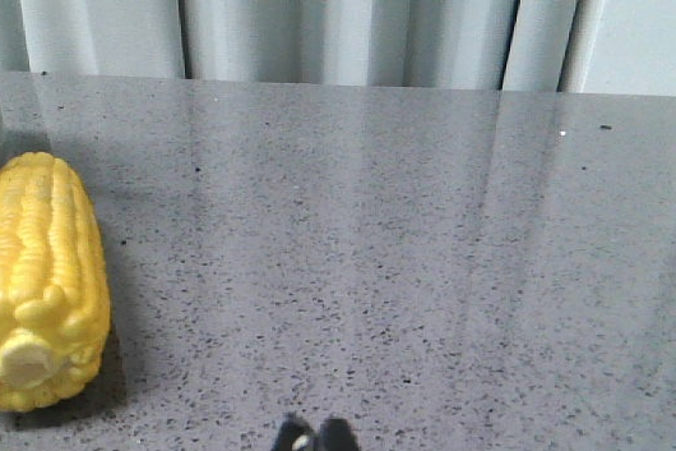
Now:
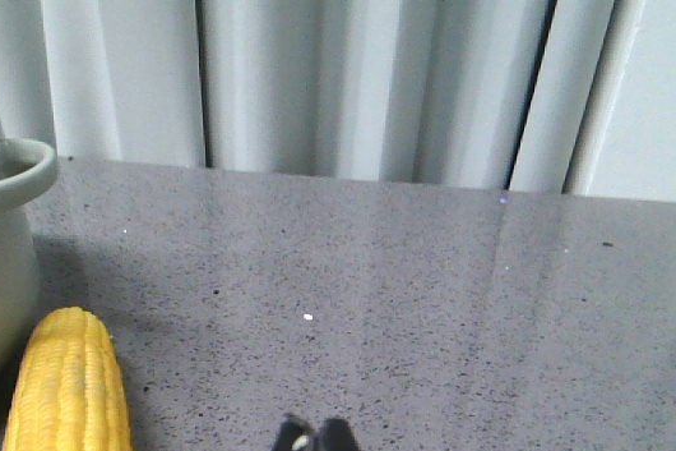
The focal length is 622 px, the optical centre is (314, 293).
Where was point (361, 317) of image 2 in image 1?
[351, 186]
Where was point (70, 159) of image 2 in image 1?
[44, 73]
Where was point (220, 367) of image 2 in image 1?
[202, 225]
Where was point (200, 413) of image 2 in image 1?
[182, 260]
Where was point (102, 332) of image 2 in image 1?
[72, 173]
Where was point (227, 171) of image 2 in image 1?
[208, 81]
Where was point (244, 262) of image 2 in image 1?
[227, 147]
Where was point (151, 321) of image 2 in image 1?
[128, 192]
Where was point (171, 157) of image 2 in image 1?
[149, 72]
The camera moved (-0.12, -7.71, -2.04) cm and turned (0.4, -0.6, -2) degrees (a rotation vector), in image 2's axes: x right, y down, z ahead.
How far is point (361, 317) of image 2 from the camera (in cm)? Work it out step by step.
Same point in image 1: (351, 186)
Lens distortion: small
Without the rotation = (351, 186) rotated by (-0.4, 0.6, 2) degrees = (361, 192)
Shift in y = 192 − 317 = -125 px
Pixels from centre = 192 − 293 = -101 px
Depth = (focal length × move down − pixels from centre × move ahead) / shift = (622 × (-7.71) − (-101) × (-2.04)) / (-125) = (-4795.62 − 206.04) / (-125) = -5001.66 / (-125) = 40.0 cm
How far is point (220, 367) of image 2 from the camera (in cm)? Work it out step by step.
Same point in image 1: (202, 225)
Lens distortion: small
Without the rotation = (202, 225) rotated by (-0.4, 0.6, 2) degrees = (211, 226)
Shift in y = 226 − 367 = -141 px
Pixels from centre = 226 − 293 = -67 px
Depth = (focal length × move down − pixels from centre × move ahead) / shift = (622 × (-7.71) − (-67) × (-2.04)) / (-141) = (-4795.62 − 136.68) / (-141) = -4932.3 / (-141) = 35.0 cm
